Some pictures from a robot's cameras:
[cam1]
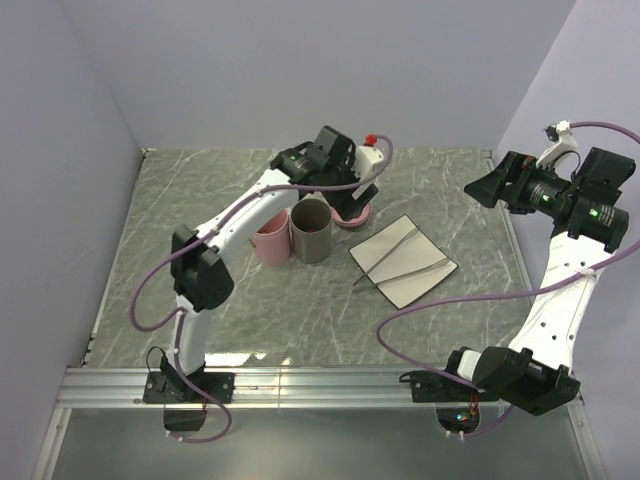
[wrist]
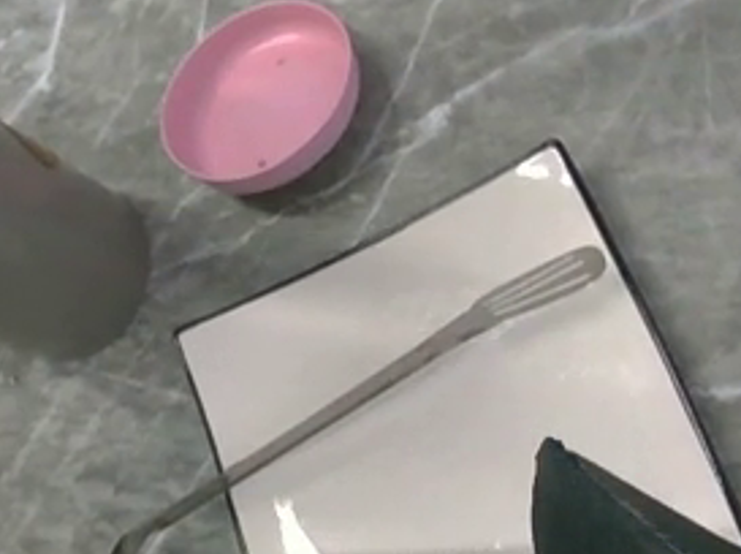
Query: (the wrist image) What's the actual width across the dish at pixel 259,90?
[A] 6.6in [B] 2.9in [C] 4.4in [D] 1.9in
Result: C
